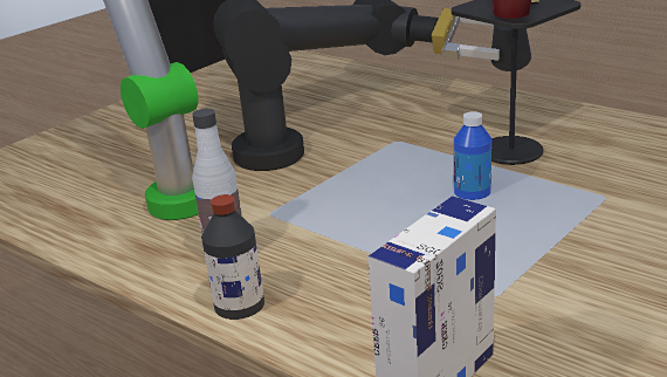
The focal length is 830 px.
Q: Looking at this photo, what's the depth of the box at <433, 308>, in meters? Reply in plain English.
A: Approximately 0.84 m.
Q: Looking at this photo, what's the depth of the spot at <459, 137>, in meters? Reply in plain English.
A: Approximately 1.31 m.
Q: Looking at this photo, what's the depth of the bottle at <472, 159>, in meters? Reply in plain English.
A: Approximately 1.30 m.
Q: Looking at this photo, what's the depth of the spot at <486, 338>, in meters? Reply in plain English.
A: Approximately 0.95 m.
